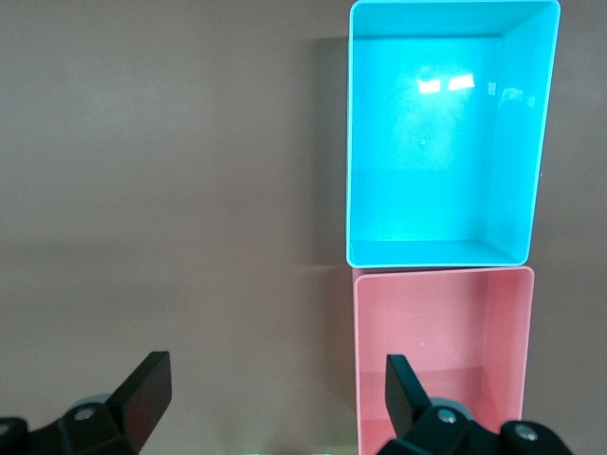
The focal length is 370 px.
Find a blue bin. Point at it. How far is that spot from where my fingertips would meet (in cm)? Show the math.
Where the fingertips would meet: pixel (281, 362), depth ~ 16.4 cm
Blue bin: pixel (450, 76), depth ~ 52.6 cm
Forward = object depth - fingertip depth = 52.6 - 16.4 = 36.2 cm
Right of the fingertips ~ 21.9 cm
Down from the fingertips ~ -28.0 cm
Total distance = sqrt(forward**2 + right**2 + down**2) = sqrt(36.2**2 + 21.9**2 + (-28.0)**2) = 50.7 cm
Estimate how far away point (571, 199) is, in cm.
56.3
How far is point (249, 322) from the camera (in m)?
0.608
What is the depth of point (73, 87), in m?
0.529
